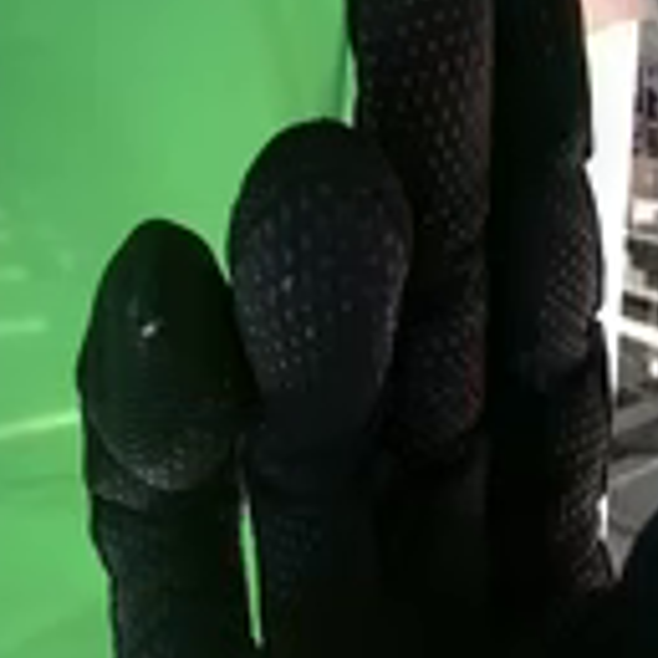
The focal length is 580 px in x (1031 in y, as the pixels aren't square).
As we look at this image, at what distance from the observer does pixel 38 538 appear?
1.133 meters

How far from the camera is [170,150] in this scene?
1122 millimetres

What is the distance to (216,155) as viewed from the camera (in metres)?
1.159

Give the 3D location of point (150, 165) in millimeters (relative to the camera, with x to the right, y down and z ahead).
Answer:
(-330, -172, 1111)

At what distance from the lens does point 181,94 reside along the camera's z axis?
1.116 m

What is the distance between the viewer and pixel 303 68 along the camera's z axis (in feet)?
3.989

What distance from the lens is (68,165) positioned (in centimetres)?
105.4

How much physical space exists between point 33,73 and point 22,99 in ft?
0.096

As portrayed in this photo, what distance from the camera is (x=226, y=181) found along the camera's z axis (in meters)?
1.175

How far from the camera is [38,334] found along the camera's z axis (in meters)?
1.069

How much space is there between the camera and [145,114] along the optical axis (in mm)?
1096

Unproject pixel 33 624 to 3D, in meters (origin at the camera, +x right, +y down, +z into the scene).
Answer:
(-0.554, 0.314, 1.151)

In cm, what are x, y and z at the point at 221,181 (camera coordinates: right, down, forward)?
(-21.0, -16.6, 117.2)
